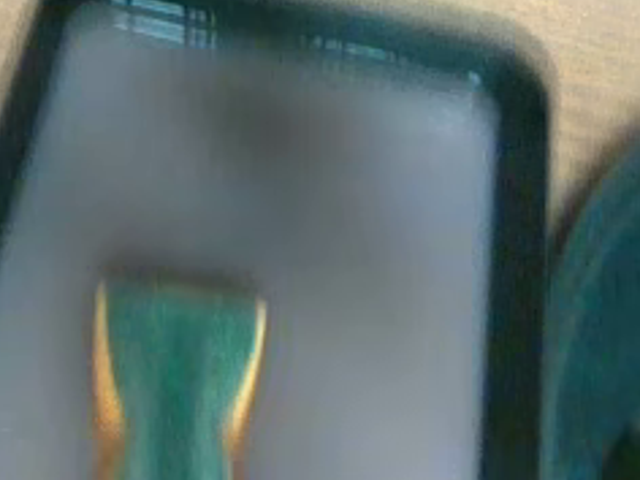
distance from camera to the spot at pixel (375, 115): 338 mm.
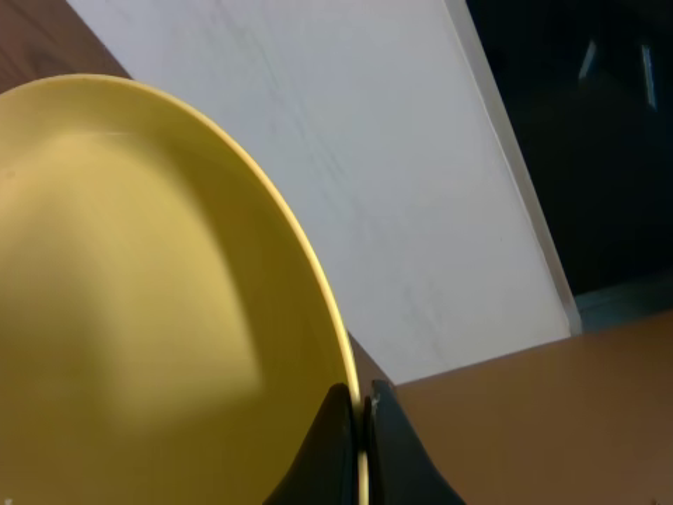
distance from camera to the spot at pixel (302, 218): 688 mm.
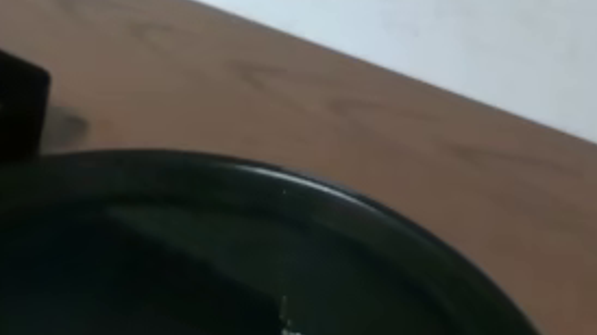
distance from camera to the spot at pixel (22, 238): 357 mm.
